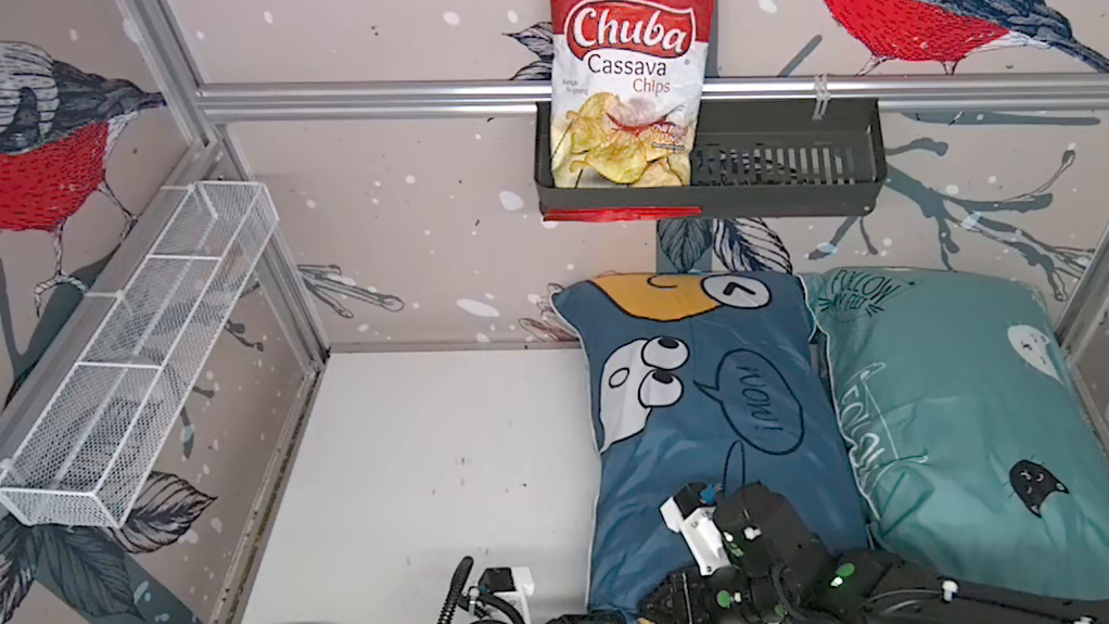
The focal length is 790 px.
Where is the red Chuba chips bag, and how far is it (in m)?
(633, 38), 0.844 m
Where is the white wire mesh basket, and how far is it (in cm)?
(142, 338), 81.3 cm
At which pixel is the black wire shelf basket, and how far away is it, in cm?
(754, 158), 108.4 cm
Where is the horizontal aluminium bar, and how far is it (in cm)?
(207, 87), 94.3 cm
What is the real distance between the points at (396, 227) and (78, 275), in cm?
40.4
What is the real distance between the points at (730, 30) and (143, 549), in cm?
89.9
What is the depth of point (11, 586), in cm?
70.1
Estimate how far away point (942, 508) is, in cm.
87.6
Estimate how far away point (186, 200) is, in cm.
89.7
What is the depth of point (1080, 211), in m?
1.09
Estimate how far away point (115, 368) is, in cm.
77.1
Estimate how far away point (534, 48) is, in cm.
94.4
